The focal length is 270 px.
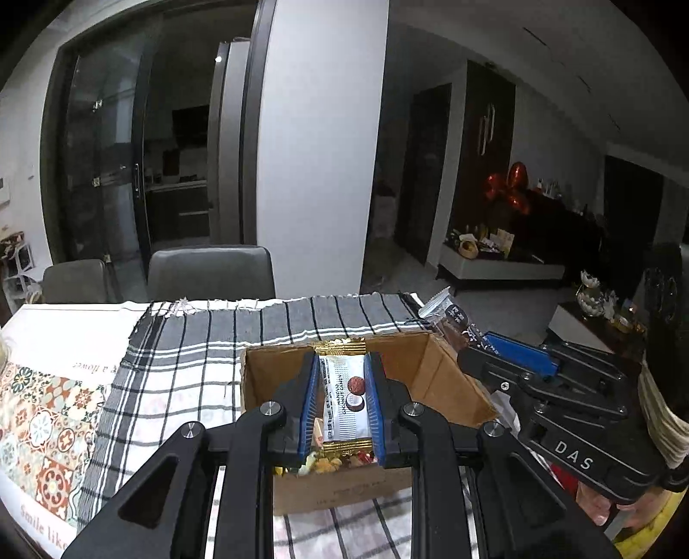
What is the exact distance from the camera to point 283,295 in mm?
1512

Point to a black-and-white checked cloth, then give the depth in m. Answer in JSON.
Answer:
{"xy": [181, 370], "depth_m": 0.402}

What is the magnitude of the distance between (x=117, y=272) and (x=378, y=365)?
1899mm

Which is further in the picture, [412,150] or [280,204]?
[412,150]

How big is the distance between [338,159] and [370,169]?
0.181 metres

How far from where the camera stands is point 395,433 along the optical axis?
0.072 m

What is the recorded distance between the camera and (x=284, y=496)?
173 mm

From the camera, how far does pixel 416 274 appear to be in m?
2.661

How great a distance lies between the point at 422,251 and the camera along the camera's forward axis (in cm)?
293.5

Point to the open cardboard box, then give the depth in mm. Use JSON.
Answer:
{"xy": [448, 379], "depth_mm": 291}

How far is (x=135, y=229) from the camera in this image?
1.196 metres

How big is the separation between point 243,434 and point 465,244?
242.8 centimetres

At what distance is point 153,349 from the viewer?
1.411 feet

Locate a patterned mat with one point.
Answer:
(39, 413)

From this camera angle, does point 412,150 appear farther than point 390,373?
Yes

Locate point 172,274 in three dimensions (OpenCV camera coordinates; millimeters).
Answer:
(-457, -49, 611)

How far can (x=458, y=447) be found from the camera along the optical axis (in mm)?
65

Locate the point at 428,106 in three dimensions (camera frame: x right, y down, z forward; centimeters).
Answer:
(100.3, -215.0, 238.7)

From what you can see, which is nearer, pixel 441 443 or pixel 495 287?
pixel 441 443

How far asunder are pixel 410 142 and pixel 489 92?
134.5 centimetres
